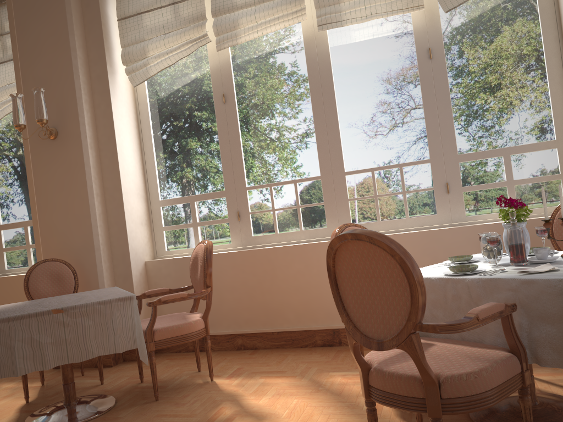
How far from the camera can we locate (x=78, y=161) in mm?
3962

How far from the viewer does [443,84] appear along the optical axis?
3552 mm

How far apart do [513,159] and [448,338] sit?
1.94 m

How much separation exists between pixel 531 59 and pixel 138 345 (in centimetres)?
319

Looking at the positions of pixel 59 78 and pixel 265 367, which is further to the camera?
pixel 59 78

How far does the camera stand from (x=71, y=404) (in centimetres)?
292

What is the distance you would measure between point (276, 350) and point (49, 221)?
2163 millimetres

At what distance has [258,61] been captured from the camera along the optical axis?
4.00 meters

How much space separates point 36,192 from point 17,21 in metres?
1.45

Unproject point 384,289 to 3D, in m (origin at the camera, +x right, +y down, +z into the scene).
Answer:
(0.34, 0.24, 1.60)

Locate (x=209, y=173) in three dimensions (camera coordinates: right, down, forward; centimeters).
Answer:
(-61, -37, 417)

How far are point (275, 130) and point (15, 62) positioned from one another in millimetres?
2439

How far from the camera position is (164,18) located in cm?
402

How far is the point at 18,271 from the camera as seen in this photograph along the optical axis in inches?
190

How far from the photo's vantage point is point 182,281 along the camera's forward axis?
4.09 m

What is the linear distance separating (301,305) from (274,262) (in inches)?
15.4

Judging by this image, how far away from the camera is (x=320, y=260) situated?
3717 mm

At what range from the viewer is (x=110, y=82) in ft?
13.3

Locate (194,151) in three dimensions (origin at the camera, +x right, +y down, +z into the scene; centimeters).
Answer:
(-75, -56, 420)

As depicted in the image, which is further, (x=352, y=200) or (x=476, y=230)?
(x=352, y=200)

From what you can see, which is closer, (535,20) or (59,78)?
(535,20)
